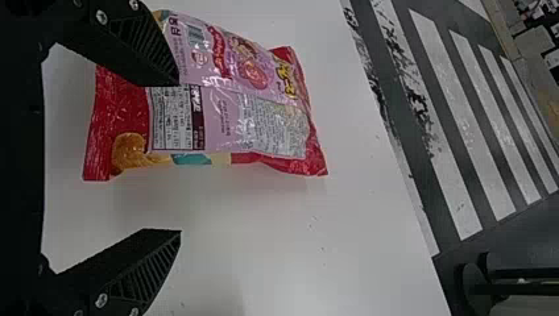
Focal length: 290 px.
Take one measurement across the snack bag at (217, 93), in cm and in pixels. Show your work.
Real size ≈ 21.8 cm
Edges: (94, 96), (307, 91)
Size in the image = √((307 - 94)² + (96 - 91)²) = 213 px
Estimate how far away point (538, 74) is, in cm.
549.9
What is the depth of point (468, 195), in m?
2.288
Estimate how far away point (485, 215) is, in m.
2.341
